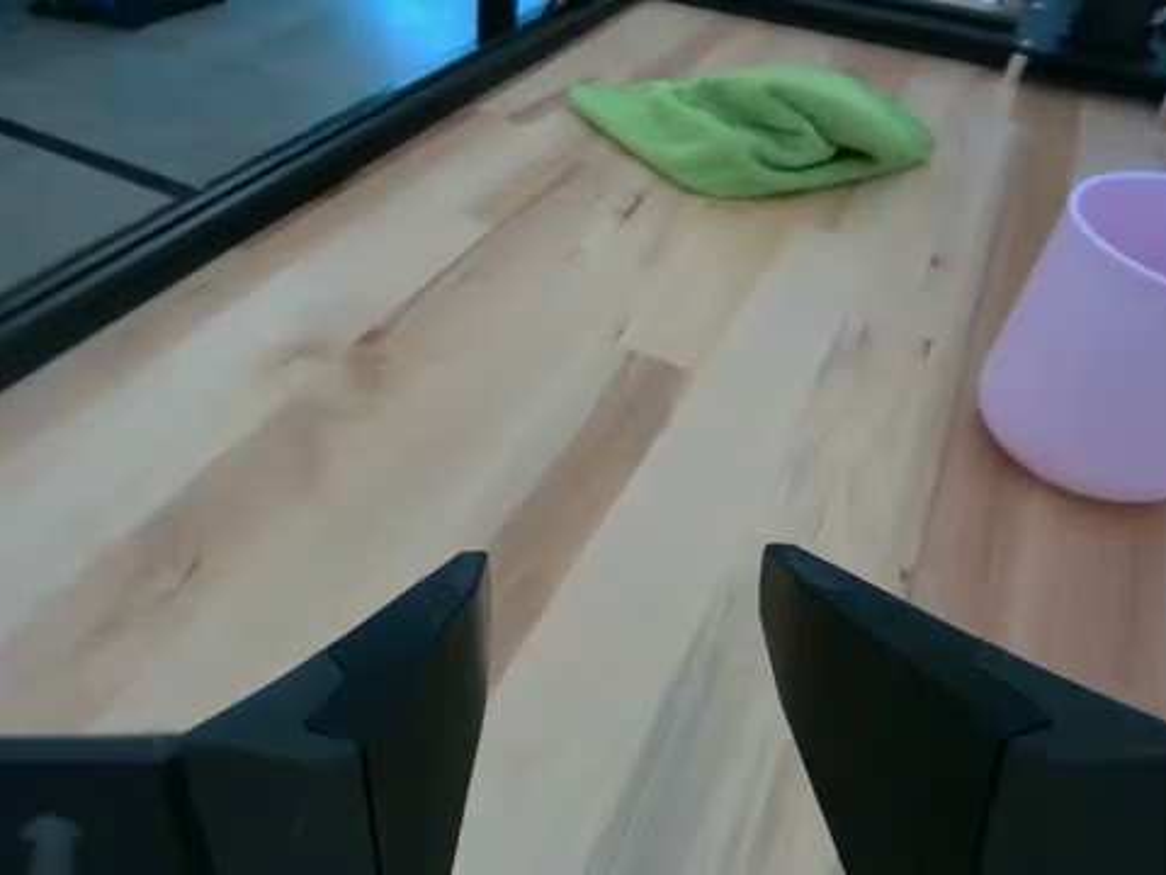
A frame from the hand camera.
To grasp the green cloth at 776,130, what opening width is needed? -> 0.066 m.
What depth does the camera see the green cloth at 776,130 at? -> 0.422 m.
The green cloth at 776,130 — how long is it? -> 0.175 m.
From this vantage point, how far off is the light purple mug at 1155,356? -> 0.235 m.
